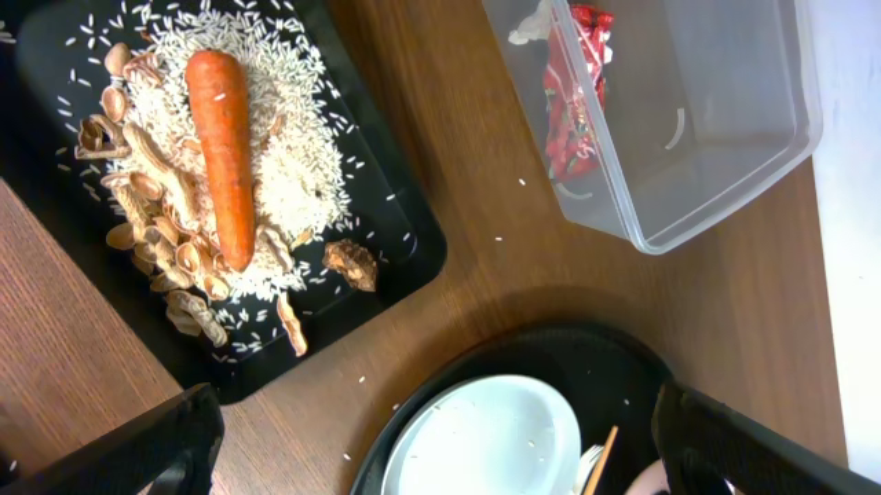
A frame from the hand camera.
If the carrot were pushed directly away from the centre of the photo, which way would it move in the image, right or left?
left

Would pulling the carrot to the left bring it closer to the centre of the photo?
no

